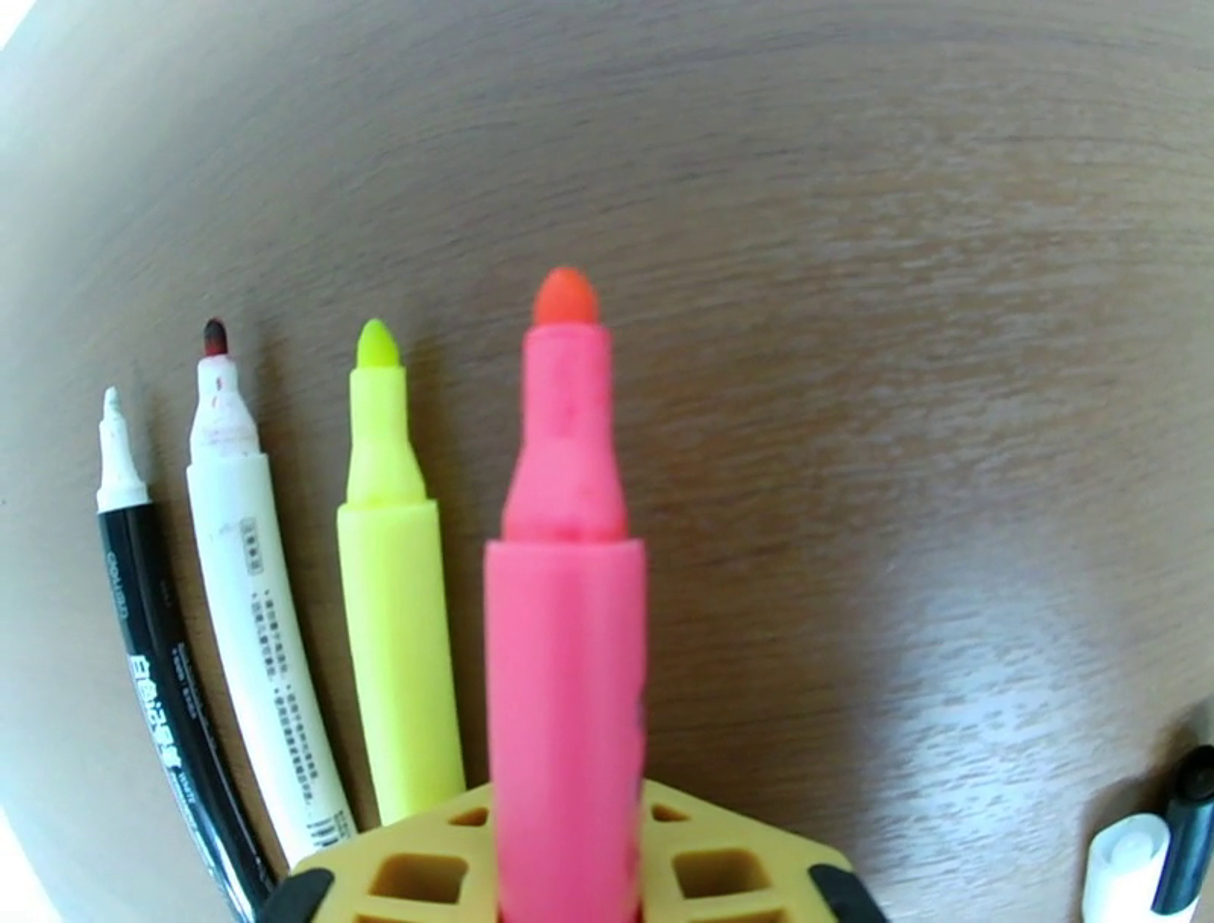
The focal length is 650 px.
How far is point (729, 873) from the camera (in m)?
0.070
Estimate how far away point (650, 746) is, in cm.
8.9
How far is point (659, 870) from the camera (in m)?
0.065
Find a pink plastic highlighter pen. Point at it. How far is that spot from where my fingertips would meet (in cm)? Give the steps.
Where the fingertips would meet: at (593, 794), depth ≈ 9.0 cm
Pink plastic highlighter pen: at (566, 568), depth ≈ 5.1 cm
Forward = object depth − fingertip depth = 5.1 − 9.0 = -3.9 cm
Right of the fingertips ≈ -0.3 cm
Down from the fingertips ≈ -4.1 cm
Distance = √(forward² + right² + down²) = √((-3.9)² + (-0.3)² + (-4.1)²) = 5.7 cm
